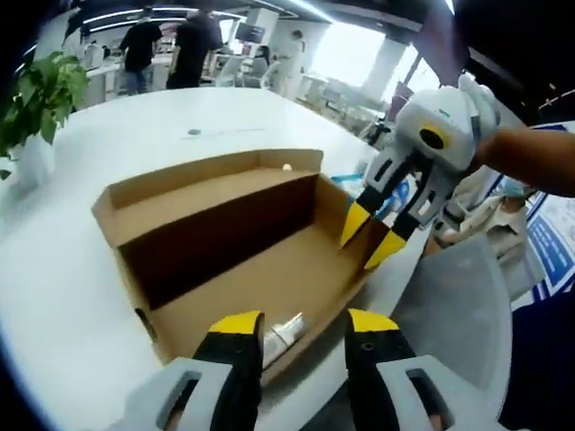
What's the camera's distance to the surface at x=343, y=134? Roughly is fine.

Maybe 85 centimeters.

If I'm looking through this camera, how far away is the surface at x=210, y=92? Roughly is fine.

Approximately 84 centimeters.

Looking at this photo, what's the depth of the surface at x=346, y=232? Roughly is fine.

I'd estimate 20 centimeters.

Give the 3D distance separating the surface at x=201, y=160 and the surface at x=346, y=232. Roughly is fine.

Best guess: 27 centimeters.

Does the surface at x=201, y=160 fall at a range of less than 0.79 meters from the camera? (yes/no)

yes

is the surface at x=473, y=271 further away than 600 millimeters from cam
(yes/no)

no

